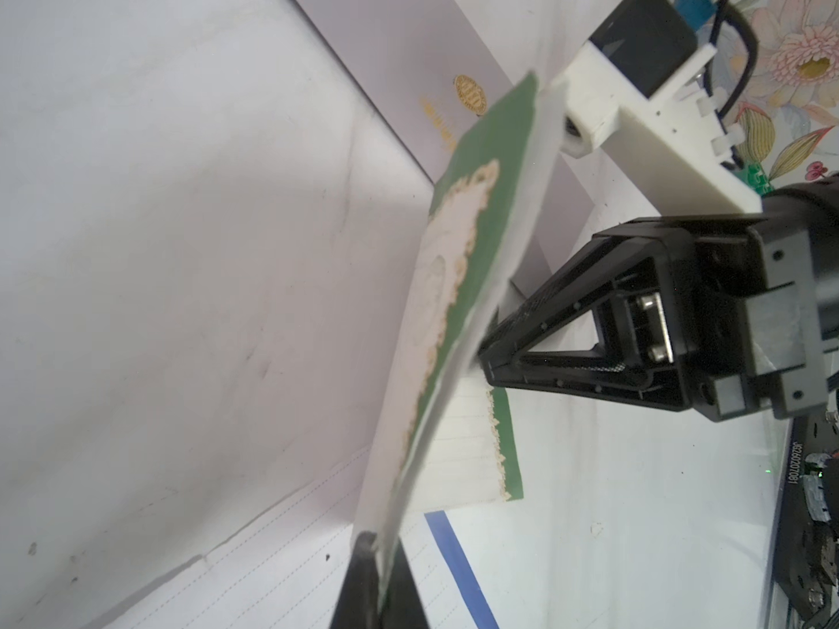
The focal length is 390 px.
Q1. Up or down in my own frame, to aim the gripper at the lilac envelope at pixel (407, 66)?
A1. up

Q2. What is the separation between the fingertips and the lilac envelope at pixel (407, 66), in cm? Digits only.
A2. 22.2

